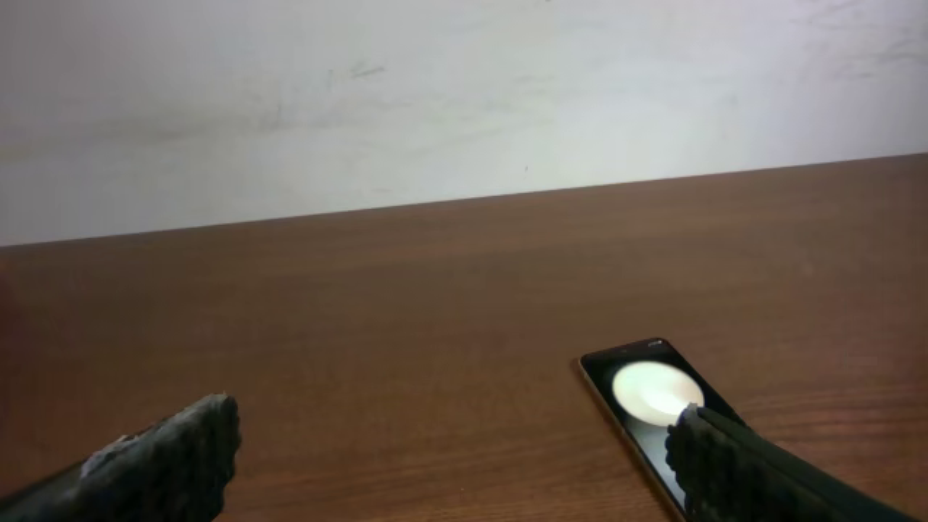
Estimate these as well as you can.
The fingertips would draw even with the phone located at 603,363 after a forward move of 0.203 metres.
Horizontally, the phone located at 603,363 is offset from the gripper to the right.
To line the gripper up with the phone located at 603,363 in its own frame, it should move 0.101 metres to the right and 0.144 metres down.
